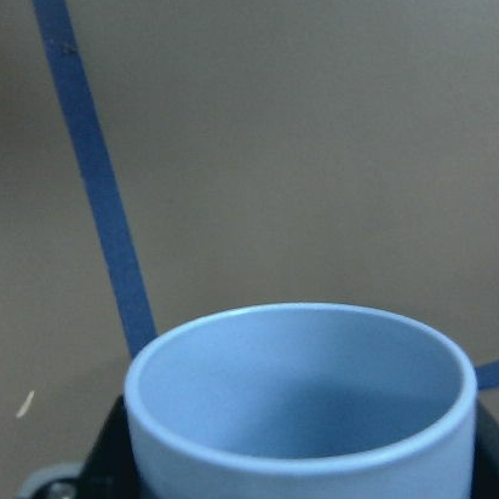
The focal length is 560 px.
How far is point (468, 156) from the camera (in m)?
0.193
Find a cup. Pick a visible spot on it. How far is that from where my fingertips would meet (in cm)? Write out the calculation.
Where the fingertips would meet: at (291, 412), depth ≈ 16.0 cm
Cup: at (284, 401), depth ≈ 15.9 cm
Forward = object depth − fingertip depth = 15.9 − 16.0 = -0.1 cm
Right of the fingertips ≈ -0.2 cm
Down from the fingertips ≈ -0.4 cm
Straight-line distance = √(forward² + right² + down²) = √((-0.1)² + (-0.2)² + (-0.4)²) = 0.5 cm
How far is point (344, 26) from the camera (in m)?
0.186
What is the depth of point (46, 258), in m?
0.179
